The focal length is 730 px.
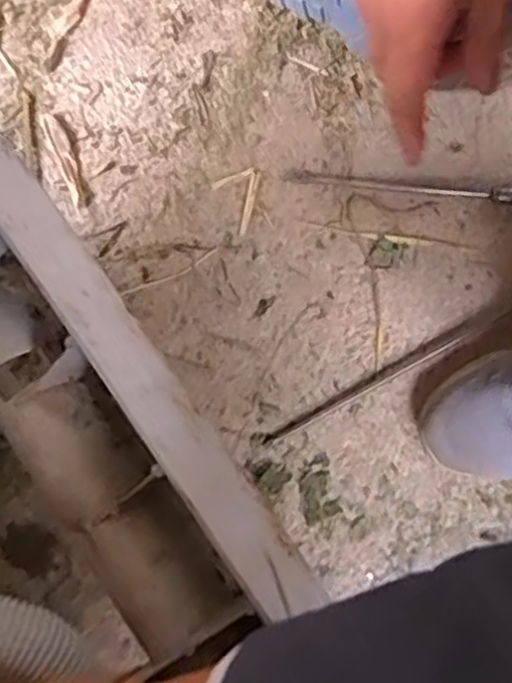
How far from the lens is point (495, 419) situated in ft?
1.886

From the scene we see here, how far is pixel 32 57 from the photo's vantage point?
0.686 metres

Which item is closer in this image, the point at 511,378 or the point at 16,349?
the point at 16,349

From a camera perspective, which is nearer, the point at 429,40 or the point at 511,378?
the point at 429,40

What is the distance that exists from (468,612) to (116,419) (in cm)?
22.7

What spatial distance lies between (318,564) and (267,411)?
0.432 feet

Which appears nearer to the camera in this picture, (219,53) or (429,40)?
(429,40)

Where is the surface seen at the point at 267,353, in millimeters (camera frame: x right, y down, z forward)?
(11, 9, 647)

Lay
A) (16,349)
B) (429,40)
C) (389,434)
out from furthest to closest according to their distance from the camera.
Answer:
(389,434) > (16,349) > (429,40)

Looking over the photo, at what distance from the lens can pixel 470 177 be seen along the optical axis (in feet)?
2.128

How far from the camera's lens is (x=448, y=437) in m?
0.591

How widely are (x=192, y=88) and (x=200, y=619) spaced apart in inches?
18.90

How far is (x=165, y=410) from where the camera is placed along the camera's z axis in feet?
1.159

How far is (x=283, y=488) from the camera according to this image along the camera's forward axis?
2.079 feet

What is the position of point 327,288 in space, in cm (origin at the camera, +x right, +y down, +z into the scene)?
(6.4, -4.9, 64.8)

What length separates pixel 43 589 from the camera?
641 mm

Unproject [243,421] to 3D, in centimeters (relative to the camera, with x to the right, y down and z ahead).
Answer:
(-0.9, 6.7, 64.4)

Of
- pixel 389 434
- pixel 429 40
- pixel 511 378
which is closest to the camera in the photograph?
pixel 429 40

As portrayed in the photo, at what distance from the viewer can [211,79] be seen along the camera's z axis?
26.49 inches

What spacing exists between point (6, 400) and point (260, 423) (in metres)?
0.290

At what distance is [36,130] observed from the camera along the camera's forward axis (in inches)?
26.71

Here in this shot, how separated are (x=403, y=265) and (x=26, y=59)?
403 mm

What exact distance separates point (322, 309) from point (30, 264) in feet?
1.127
